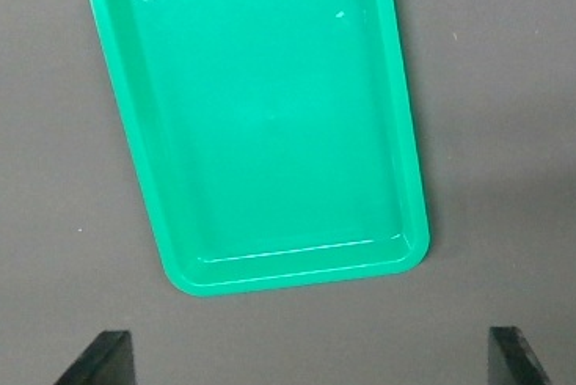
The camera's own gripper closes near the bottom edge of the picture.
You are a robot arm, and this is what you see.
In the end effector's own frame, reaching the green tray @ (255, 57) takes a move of 8 cm to the left, 10 cm up and 41 cm forward.
